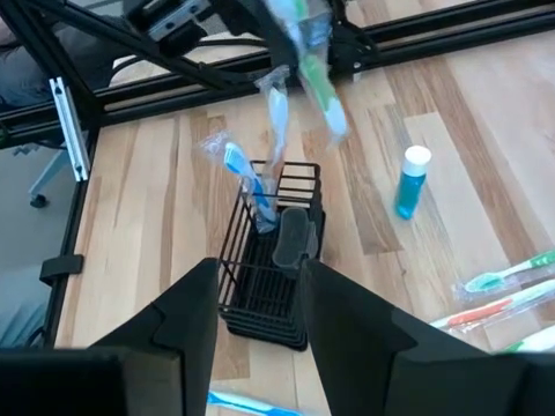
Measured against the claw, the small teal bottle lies right.
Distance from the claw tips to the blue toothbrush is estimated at 24.9 centimeters.
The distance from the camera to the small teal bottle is 36.6 centimeters.
